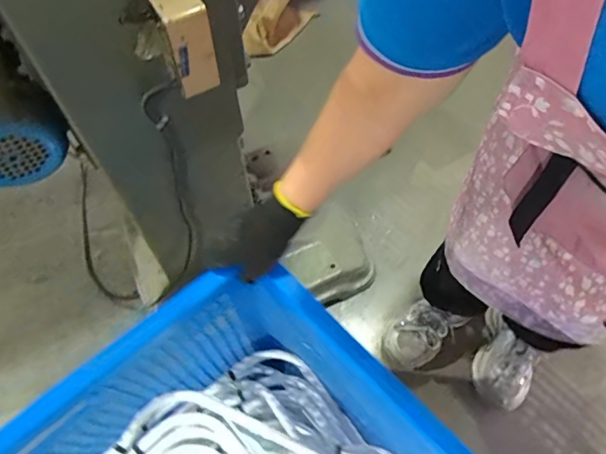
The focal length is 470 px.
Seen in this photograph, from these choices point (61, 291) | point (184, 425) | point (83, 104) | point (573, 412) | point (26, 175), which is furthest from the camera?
point (61, 291)

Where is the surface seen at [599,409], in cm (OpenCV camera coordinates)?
(67.8, 41.5, 109.8)

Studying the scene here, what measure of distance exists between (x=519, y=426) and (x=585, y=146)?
1.054 meters

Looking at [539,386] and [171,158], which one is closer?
[171,158]

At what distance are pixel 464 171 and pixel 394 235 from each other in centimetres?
35.4

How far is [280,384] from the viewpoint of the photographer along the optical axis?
0.846m

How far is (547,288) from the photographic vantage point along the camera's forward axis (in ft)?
2.179

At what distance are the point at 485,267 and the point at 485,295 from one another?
0.311 feet

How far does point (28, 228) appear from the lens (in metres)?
1.348

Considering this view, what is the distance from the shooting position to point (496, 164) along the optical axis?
24.07 inches

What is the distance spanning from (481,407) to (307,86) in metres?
1.354

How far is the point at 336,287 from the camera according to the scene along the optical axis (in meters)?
1.185

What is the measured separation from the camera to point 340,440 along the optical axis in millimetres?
762

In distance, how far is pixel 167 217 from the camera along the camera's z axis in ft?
2.613

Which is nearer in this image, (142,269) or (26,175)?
(26,175)

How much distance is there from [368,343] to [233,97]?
76.0 cm

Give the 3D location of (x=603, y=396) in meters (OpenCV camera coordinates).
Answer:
(0.693, 0.389, 1.106)

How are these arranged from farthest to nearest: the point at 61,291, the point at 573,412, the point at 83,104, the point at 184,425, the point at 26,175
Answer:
the point at 61,291 > the point at 573,412 > the point at 184,425 > the point at 26,175 > the point at 83,104

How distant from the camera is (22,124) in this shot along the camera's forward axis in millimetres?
613

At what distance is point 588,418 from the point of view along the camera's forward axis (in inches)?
43.18

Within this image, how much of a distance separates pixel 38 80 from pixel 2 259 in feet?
2.618

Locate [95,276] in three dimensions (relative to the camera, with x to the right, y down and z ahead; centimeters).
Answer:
(-55.9, 13.3, 128.6)

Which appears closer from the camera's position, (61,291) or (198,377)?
(198,377)
